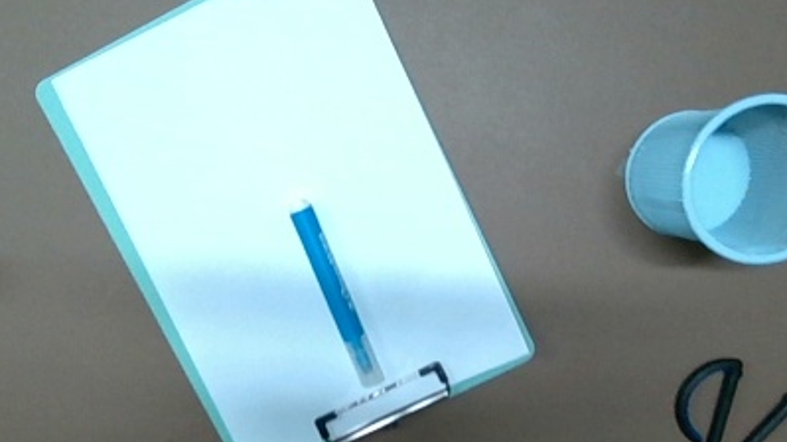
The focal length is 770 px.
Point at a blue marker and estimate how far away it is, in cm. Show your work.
Pixel: (346, 316)
Opposite edges: (297, 203), (374, 383)
Apparent size = sqrt((374 - 297)^2 + (383 - 203)^2) = 196 px
Actual size: about 13.2 cm
Distance = focal length * actual size / apparent size = 770 * 13.2 / 196 = 51.9 cm
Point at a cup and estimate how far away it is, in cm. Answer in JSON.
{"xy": [748, 178], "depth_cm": 48.9}
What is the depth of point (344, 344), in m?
0.519
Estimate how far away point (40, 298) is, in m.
0.522
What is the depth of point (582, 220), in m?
0.505
